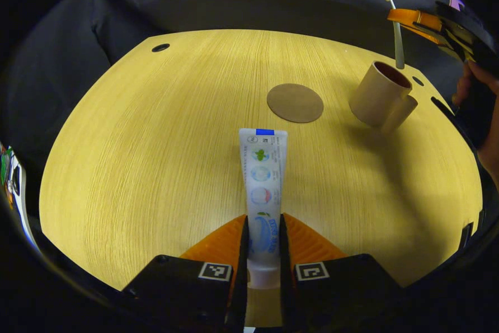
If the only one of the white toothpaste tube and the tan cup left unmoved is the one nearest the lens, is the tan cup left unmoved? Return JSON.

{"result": "no"}

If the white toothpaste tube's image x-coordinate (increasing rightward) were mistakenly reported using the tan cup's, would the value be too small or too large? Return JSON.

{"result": "too large"}

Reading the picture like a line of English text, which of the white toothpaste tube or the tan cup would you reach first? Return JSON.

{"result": "the white toothpaste tube"}

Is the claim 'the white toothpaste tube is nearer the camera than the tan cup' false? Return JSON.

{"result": "no"}

